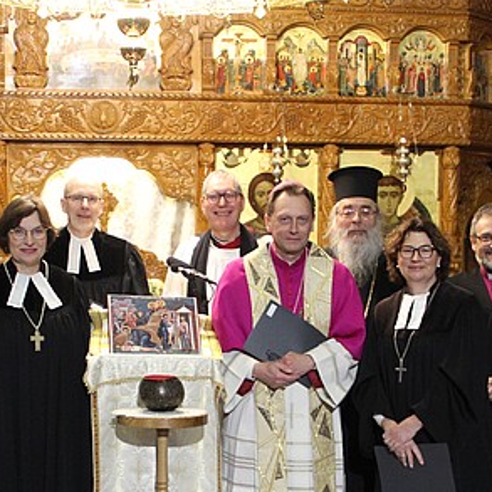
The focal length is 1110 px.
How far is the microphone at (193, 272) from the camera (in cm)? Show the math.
Edge pixels: (165, 261), (216, 283)
Real span parallel to the image plane ≈ 28.2 cm
Span in the image = sqrt((216 - 165)^2 + (283 - 261)^2) = 56 px
Depth = focal length * real span / span in the image = 1110 * 28.2 / 56 = 559.0 cm
